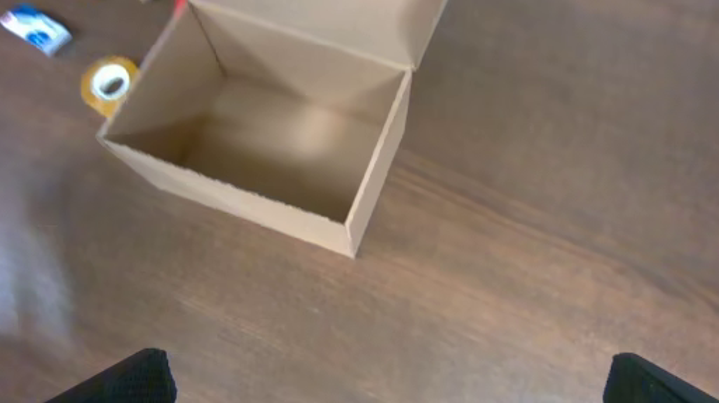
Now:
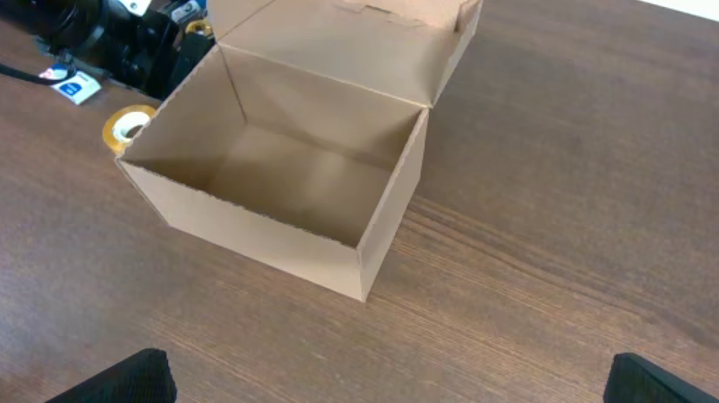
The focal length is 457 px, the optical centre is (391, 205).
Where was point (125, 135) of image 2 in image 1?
[104, 91]
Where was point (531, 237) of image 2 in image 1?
[516, 192]
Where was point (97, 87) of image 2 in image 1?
[67, 36]
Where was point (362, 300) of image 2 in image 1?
[353, 257]
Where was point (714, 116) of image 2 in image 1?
[707, 61]
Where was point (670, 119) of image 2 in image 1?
[662, 65]
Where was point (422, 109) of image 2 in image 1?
[405, 72]
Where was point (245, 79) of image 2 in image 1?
[224, 34]
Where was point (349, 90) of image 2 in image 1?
[334, 51]
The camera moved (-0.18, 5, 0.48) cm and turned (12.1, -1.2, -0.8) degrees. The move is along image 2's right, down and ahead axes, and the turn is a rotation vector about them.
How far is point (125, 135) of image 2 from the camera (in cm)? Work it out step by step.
Match in image 1: (104, 91)
Lens distortion: small
Corrected for the turn = (104, 91) rotated by (-12.1, 1.2, 0.8) degrees = (126, 187)
Shift in y = 187 - 135 = 52 px
Pixels from centre = 187 - 205 = -18 px
Depth = (focal length × move down - pixels from centre × move ahead) / shift = (457 × 5 - (-18) × 0.48) / 52 = (2285 - (-8.64)) / 52 = 2293.64 / 52 = 44.1 cm
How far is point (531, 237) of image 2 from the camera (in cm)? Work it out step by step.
Match in image 1: (516, 192)
Lens distortion: small
Corrected for the turn = (516, 192) rotated by (-12.1, 1.2, 0.8) degrees = (528, 292)
Shift in y = 292 - 237 = 55 px
Pixels from centre = 292 - 205 = 87 px
Depth = (focal length × move down - pixels from centre × move ahead) / shift = (457 × 5 - 87 × 0.48) / 55 = (2285 - 41.76) / 55 = 2243.24 / 55 = 40.8 cm
